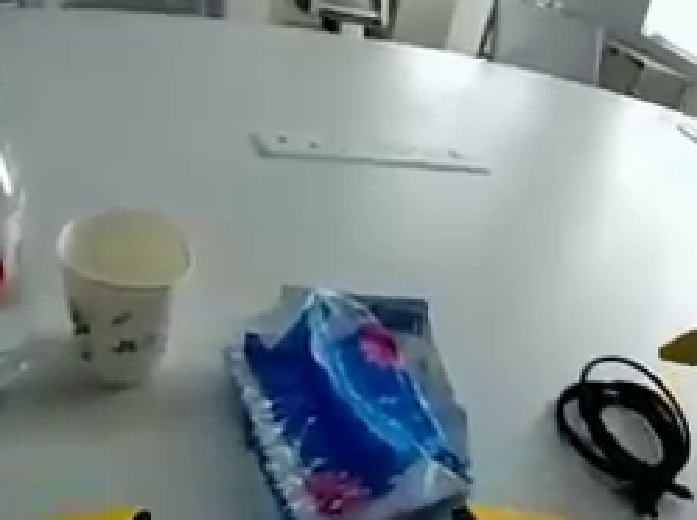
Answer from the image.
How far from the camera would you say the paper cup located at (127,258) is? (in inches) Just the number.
13
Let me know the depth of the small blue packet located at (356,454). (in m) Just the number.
0.28
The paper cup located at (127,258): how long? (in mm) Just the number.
93
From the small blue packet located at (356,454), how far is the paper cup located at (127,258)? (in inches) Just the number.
6
